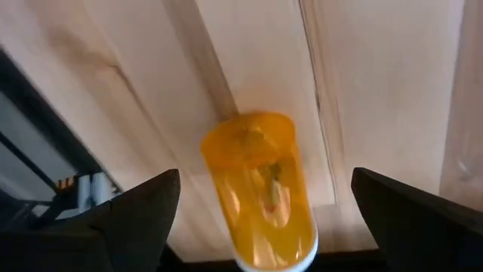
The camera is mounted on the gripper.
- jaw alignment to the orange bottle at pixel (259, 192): 0.5 cm left and 0.3 cm down.
